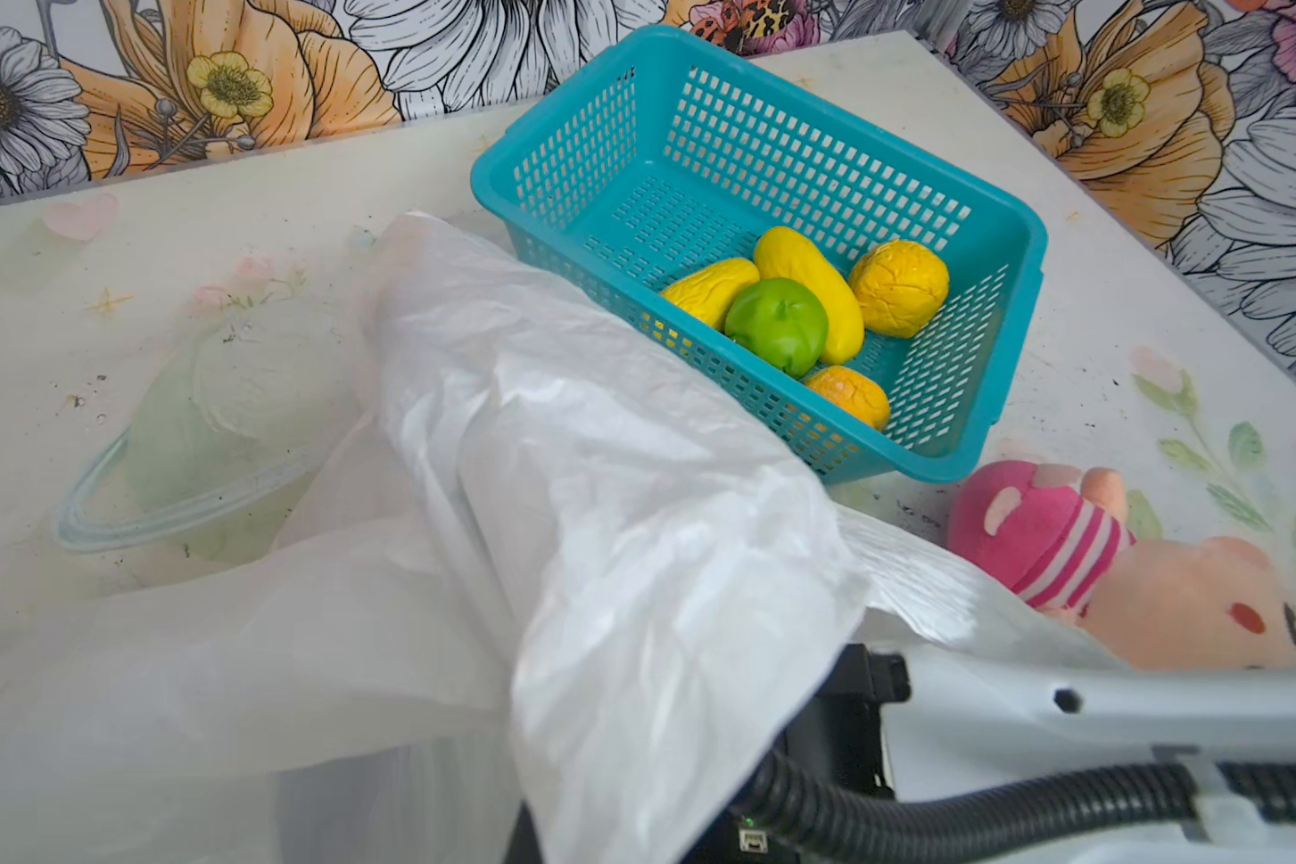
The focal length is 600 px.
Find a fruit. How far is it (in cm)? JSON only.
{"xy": [789, 258], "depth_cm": 47.2}
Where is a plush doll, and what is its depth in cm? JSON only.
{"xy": [1176, 603], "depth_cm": 33.4}
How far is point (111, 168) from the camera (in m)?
0.525
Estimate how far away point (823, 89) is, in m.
0.678
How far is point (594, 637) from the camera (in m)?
0.061
